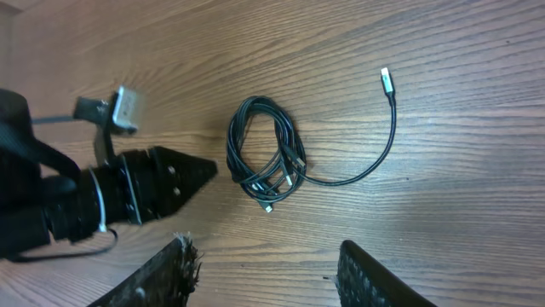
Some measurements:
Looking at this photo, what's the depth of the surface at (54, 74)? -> roughly 66.1 cm
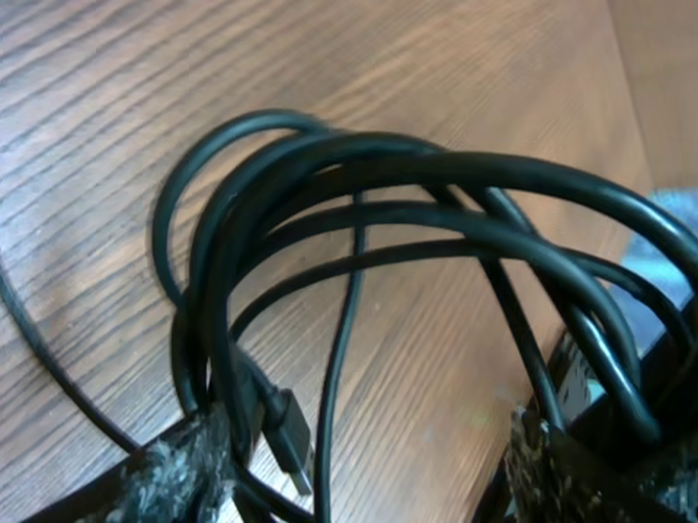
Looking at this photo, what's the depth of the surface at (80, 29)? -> roughly 22.2 cm
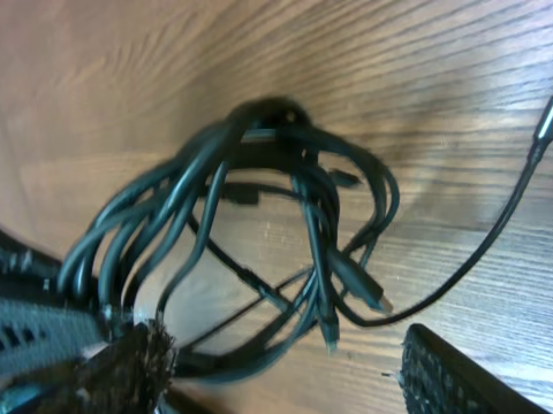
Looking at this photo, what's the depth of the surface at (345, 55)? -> roughly 25.9 cm
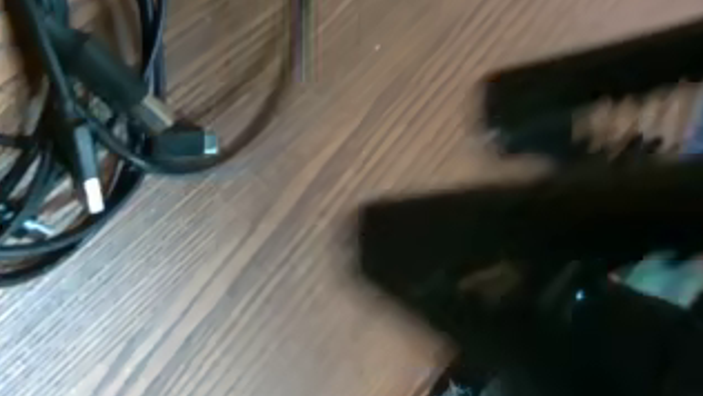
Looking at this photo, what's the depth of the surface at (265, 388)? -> roughly 34.3 cm
